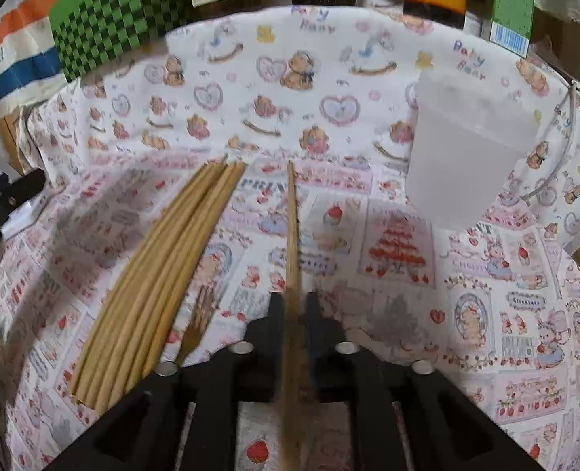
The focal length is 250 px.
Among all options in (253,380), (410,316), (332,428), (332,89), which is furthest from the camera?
(332,89)

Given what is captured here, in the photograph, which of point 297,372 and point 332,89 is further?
point 332,89

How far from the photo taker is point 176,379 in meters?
0.062

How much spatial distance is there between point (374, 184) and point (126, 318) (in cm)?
22.1

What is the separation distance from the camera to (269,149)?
0.836 feet

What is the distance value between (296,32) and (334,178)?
136 millimetres

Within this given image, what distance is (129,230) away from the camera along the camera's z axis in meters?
0.191

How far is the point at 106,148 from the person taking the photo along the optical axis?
0.980 ft

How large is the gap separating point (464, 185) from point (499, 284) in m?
0.082

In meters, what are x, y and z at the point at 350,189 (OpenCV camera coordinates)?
(0.052, -0.040, 0.205)

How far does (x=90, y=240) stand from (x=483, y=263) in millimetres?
347

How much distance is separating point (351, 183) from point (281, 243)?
0.290 ft

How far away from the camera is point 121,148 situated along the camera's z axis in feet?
0.962

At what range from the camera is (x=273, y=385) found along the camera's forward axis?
6.7cm

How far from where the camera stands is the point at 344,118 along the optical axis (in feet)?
0.686

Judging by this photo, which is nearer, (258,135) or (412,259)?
(412,259)

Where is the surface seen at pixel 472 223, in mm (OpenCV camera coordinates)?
(145, -10, 159)

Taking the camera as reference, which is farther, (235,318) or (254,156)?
(254,156)

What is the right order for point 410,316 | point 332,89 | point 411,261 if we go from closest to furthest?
point 410,316 < point 411,261 < point 332,89

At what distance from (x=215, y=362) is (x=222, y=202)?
0.148 metres

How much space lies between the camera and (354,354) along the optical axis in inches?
2.94

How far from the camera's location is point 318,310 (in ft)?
0.340

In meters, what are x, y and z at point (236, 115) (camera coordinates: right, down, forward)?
(-0.055, -0.124, 0.231)
